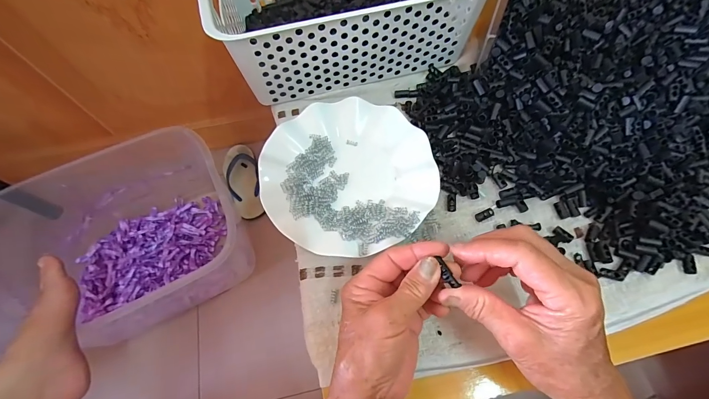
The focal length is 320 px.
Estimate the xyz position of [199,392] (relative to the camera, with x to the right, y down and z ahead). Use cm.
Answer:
(-34.7, 43.1, 71.1)

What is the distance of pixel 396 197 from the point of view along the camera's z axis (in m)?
0.34

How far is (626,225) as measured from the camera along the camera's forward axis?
12.72 inches

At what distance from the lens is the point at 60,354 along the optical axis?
0.46 m

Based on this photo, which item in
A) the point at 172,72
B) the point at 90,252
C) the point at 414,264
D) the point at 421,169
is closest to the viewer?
the point at 414,264

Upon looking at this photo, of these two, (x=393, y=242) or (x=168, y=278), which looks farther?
(x=168, y=278)

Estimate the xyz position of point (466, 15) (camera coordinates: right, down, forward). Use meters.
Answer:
(0.121, -0.199, 0.343)

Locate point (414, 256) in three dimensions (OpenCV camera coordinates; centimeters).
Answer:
(4.8, 4.5, 25.4)

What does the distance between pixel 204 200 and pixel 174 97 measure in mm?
271

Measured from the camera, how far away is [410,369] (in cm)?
25.1

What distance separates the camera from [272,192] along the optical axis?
33.4 centimetres

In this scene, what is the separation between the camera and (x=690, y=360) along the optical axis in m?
0.85

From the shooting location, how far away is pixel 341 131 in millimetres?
377

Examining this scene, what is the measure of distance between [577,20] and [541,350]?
0.34m

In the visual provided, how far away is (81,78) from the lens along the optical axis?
650mm

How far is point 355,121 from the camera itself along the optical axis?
1.245 feet

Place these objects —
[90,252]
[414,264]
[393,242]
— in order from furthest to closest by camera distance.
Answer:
[90,252] > [393,242] > [414,264]

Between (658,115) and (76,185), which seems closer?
(658,115)

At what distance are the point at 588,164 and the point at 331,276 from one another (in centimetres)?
29.0

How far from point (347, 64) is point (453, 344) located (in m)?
0.31

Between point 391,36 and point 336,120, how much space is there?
0.357 feet

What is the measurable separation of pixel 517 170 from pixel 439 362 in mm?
217

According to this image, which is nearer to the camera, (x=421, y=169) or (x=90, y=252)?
(x=421, y=169)
